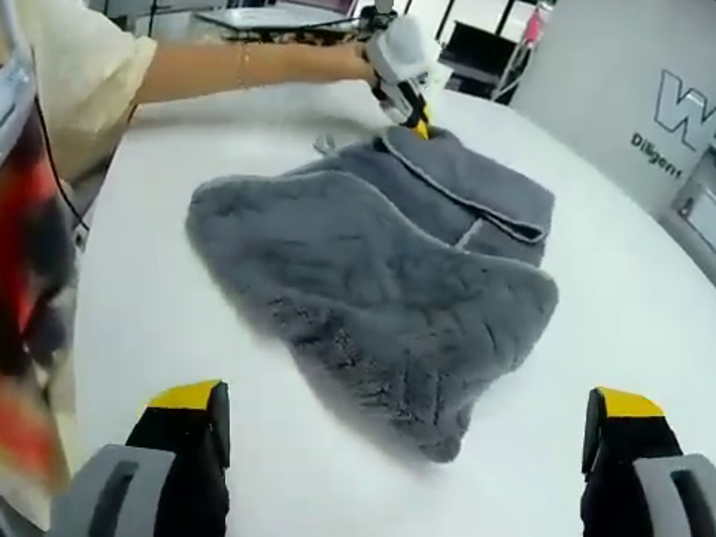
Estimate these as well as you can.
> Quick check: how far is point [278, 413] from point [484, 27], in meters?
4.377 m.
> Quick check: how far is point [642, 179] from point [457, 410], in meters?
2.715 m.
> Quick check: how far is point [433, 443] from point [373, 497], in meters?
0.043 m.
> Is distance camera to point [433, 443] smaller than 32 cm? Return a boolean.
True
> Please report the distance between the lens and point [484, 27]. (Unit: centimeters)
285.6 cm.
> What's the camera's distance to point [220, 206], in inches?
9.3 in.
